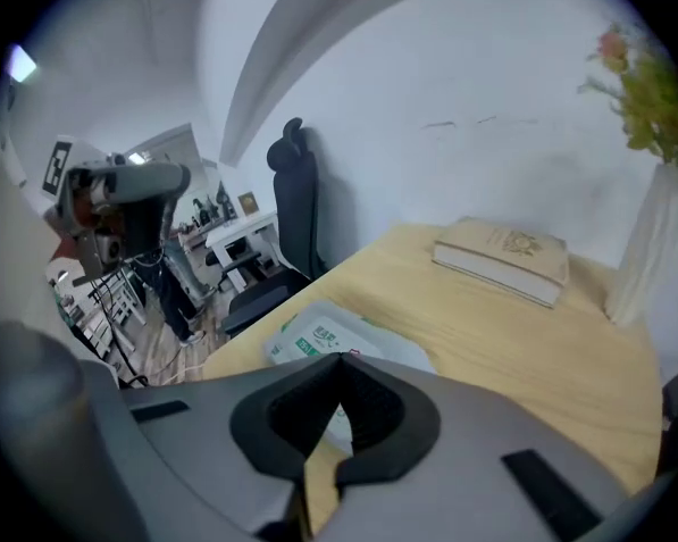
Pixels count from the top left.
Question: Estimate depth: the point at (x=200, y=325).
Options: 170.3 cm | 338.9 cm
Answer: 170.3 cm

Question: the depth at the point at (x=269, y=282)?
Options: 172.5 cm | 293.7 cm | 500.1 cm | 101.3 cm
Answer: 101.3 cm

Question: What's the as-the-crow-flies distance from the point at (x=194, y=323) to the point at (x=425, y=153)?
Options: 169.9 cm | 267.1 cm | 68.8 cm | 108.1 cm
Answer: 267.1 cm

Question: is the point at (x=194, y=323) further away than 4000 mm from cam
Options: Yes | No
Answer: No

